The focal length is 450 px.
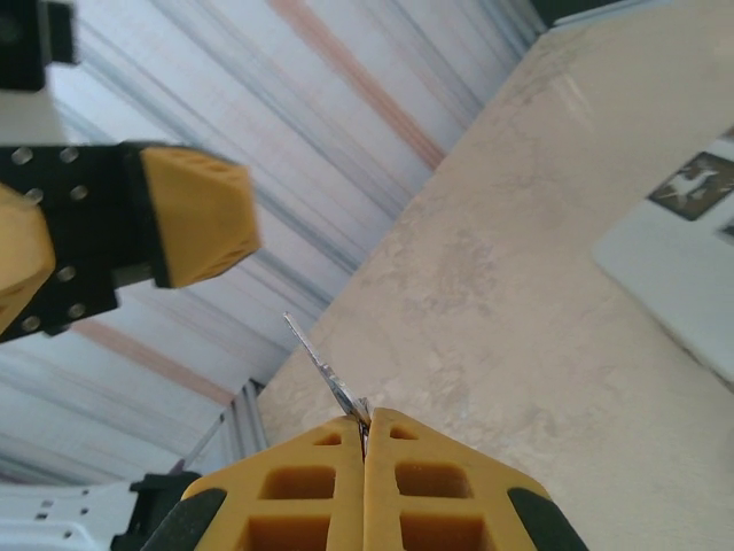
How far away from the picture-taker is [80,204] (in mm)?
177

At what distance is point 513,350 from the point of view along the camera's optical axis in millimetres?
388

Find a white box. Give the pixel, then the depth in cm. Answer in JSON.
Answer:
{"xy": [676, 270], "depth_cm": 23.3}

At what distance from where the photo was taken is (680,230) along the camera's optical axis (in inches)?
9.60

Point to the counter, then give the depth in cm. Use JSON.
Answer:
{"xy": [505, 299], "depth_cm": 43.0}

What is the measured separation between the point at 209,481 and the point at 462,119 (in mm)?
760

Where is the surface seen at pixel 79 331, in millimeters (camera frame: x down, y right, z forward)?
(83, -403, 635)

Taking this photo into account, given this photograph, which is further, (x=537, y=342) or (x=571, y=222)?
(x=571, y=222)

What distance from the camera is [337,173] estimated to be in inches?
27.59

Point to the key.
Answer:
[326, 370]

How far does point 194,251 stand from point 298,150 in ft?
1.719

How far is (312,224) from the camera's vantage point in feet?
2.327

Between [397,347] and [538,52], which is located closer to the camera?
[397,347]

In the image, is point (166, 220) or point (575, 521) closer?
point (166, 220)

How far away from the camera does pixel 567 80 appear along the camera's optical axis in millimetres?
564

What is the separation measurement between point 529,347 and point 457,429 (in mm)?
93

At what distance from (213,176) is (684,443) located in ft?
0.959

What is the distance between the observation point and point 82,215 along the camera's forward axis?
0.179 m

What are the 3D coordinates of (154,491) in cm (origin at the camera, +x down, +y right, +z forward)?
(19.5, -18.7, 39.8)

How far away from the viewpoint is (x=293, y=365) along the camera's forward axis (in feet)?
2.173
